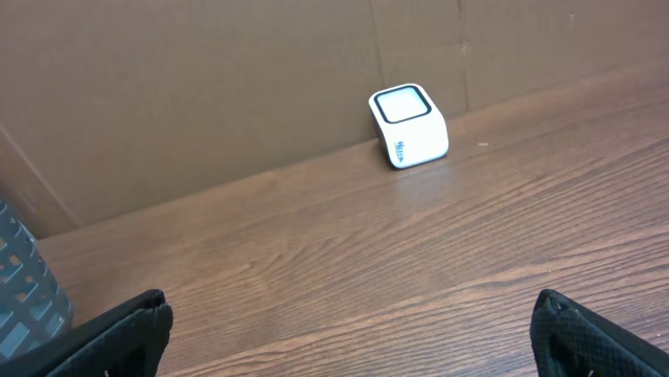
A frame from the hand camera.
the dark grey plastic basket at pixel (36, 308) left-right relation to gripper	left
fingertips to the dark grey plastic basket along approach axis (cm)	15
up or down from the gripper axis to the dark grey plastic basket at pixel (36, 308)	down
